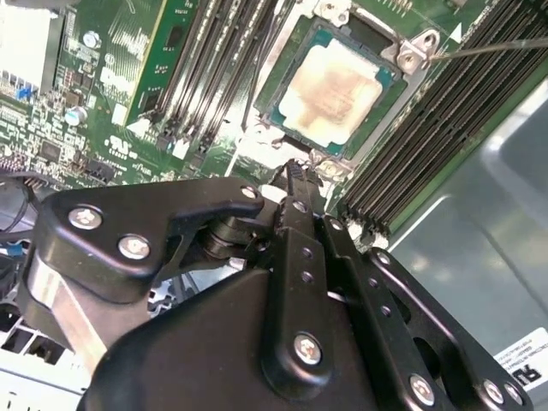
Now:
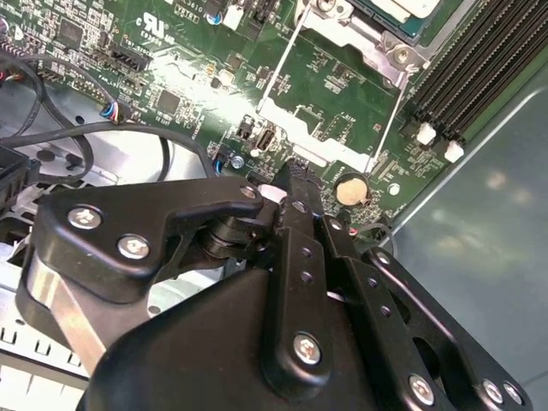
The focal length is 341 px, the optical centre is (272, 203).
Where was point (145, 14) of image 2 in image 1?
[112, 136]
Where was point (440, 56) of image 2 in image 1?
[363, 166]
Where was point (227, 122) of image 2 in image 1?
hidden
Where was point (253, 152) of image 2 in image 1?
hidden
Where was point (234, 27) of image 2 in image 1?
[181, 157]
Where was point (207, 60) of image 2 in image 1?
[166, 170]
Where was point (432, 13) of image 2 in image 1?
[349, 139]
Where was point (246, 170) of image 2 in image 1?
hidden
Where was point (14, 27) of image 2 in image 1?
[4, 147]
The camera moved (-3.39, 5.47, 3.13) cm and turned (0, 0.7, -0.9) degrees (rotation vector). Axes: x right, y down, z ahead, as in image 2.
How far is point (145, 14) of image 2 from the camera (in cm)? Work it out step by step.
In image 1: (112, 136)
Lens distortion: small
Corrected for the turn = (112, 136) rotated by (0, -0.7, 0.9) degrees = (108, 133)
Disparity in y = 133 − 14 = 119 px
Pixels from centre = 133 − 203 = -70 px
Depth = (focal length × move down − pixels from centre × move ahead) ÷ disparity = (341 × 5.47 − (-70) × 3.13) ÷ 119 = (1865.27 − (-219.1)) ÷ 119 = 2084.37 ÷ 119 = 17.5 cm
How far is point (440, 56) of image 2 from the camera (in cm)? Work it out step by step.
In image 1: (363, 166)
Lens distortion: small
Corrected for the turn = (363, 166) rotated by (0, -0.7, 0.9) degrees = (359, 168)
Disparity in y = 168 − 56 = 112 px
Pixels from centre = 168 − 203 = -35 px
Depth = (focal length × move down − pixels from centre × move ahead) ÷ disparity = (341 × 5.47 − (-35) × 3.13) ÷ 112 = (1865.27 − (-109.55)) ÷ 112 = 1974.82 ÷ 112 = 17.6 cm
